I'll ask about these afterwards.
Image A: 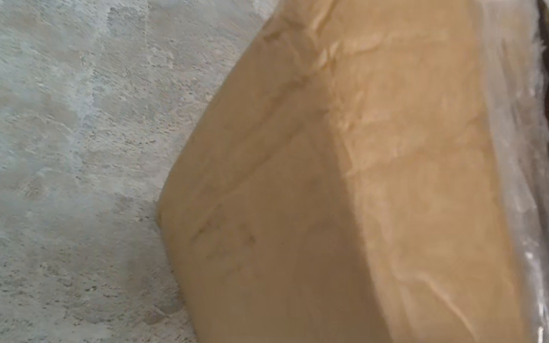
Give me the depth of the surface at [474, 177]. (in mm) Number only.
85
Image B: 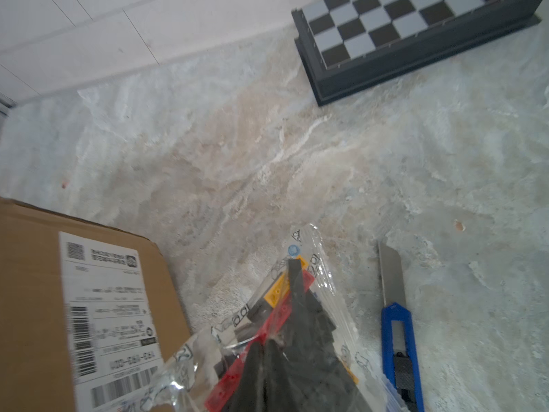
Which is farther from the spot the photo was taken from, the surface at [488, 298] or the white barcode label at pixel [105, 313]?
surface at [488, 298]
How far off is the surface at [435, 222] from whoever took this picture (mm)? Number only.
241
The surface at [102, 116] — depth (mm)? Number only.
405
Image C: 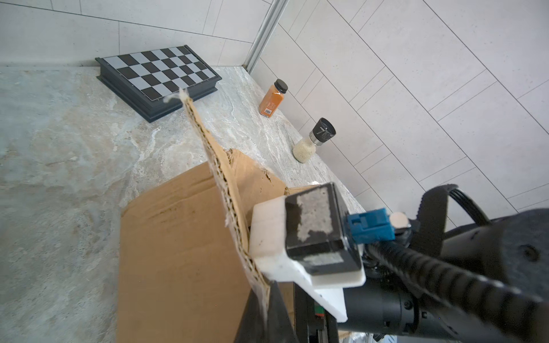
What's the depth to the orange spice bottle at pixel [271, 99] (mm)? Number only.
595
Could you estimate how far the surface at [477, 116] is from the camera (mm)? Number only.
511
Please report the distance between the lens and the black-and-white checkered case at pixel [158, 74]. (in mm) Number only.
414
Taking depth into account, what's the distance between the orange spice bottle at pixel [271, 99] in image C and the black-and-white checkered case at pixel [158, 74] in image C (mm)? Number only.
311
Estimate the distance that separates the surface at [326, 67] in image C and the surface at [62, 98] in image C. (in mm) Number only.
681
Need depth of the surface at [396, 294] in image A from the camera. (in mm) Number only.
75
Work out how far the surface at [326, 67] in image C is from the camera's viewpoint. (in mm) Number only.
649
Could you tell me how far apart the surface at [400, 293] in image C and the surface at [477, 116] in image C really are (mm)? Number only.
646
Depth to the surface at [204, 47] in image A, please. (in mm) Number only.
267
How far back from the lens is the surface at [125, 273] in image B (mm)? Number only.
199
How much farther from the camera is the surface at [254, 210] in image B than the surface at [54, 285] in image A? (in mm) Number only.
95
